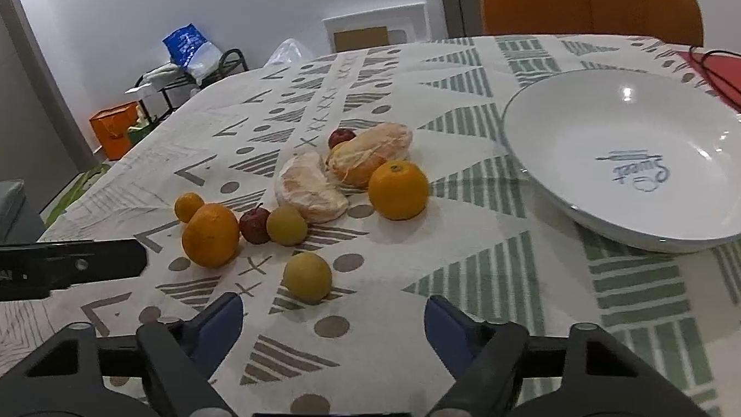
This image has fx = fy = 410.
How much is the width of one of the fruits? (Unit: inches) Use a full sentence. The breadth of one of the fruits is about 1.1 in.
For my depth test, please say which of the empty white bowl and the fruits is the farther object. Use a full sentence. As for the empty white bowl and the fruits, the farther away is the empty white bowl.
